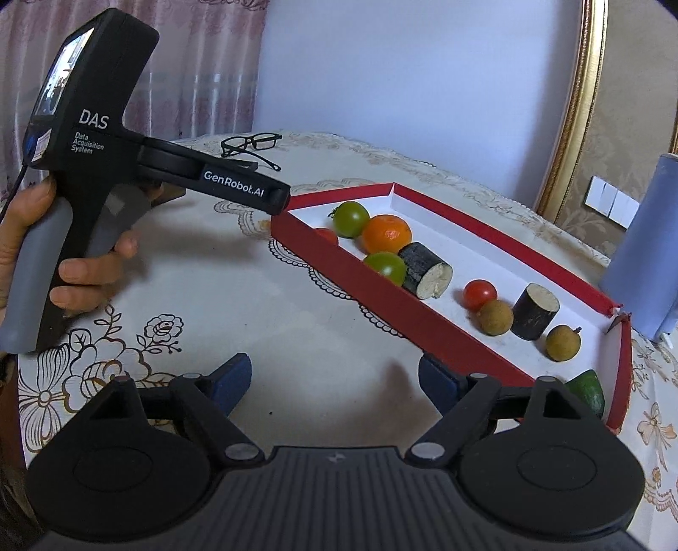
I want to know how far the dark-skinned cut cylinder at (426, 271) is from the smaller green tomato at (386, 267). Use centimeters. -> 3.1
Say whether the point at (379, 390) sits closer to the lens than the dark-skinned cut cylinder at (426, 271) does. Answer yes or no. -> Yes.
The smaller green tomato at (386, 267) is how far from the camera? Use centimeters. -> 21.7
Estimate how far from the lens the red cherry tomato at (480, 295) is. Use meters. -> 0.229
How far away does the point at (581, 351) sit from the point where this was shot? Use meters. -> 0.212
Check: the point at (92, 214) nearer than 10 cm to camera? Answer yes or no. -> No.
